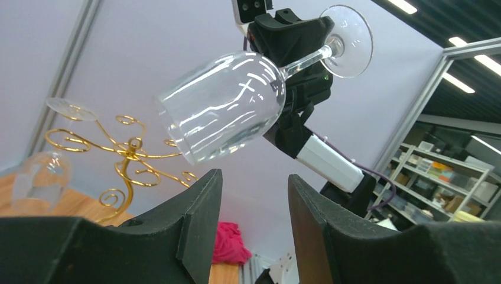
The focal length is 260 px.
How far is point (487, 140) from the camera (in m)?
4.021
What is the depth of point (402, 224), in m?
4.264
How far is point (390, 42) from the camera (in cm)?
79.4
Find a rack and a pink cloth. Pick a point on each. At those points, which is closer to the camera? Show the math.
Rack: at (407, 210), depth: about 431.9 cm
Pink cloth: at (232, 254), depth: about 79.5 cm
Depths: 79.5 < 431.9
Closer to the camera: pink cloth
